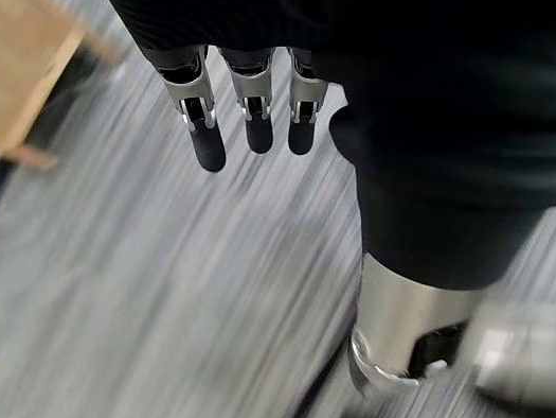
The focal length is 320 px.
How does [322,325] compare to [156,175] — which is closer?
[322,325]

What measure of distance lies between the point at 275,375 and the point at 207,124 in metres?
0.572

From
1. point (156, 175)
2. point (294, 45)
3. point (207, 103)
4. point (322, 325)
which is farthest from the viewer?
point (156, 175)

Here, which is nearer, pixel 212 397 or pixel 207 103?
pixel 207 103

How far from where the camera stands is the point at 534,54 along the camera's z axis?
0.201ft

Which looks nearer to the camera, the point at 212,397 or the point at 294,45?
the point at 294,45

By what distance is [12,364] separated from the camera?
0.830 metres

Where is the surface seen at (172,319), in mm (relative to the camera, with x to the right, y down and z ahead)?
(-230, 241, 705)

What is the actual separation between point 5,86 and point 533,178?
1069mm

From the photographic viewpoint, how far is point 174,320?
702mm

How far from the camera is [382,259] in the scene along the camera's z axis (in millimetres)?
123

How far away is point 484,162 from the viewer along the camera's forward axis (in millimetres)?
79

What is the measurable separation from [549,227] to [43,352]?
111.0cm

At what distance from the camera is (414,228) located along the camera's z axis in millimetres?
103

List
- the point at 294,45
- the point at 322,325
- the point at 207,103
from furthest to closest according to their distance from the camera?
the point at 322,325 > the point at 207,103 > the point at 294,45

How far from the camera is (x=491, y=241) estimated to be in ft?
0.324

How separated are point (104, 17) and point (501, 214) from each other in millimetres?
1207

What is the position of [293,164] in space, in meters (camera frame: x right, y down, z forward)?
(0.034, -0.093, 0.677)

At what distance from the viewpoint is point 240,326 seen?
2.117ft

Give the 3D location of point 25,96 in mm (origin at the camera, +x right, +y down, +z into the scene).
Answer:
(-646, -289, 840)

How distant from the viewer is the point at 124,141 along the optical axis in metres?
0.850

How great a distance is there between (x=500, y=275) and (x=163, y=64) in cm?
13.8

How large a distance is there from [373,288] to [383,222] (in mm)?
41
